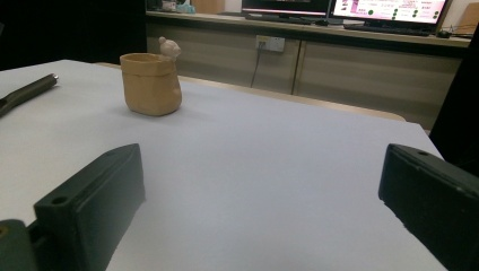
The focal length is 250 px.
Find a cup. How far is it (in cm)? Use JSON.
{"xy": [150, 85], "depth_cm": 33.8}
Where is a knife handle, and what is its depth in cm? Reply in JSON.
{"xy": [28, 89], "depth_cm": 38.3}
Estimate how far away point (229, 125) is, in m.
0.347
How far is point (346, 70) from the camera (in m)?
1.405
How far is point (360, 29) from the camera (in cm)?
136.8
